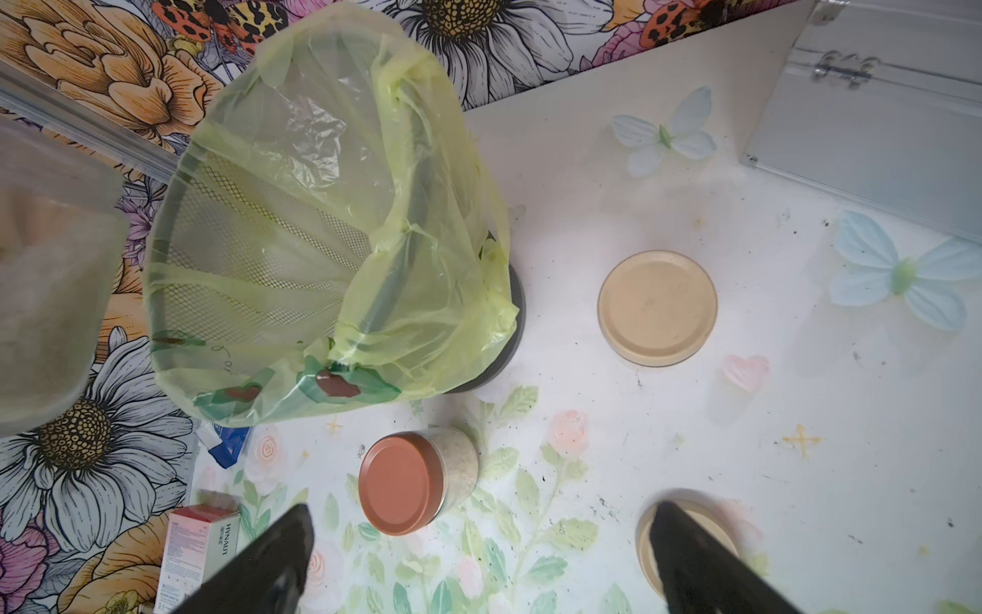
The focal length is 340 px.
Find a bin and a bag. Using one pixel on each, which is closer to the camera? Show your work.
Bin: at (254, 239), depth: about 31.7 cm
Bag: at (425, 213), depth: about 16.5 cm
Comparison: 16.5 < 31.7
Answer: bag
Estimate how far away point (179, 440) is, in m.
0.622
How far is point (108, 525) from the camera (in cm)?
53.1
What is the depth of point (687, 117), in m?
0.385
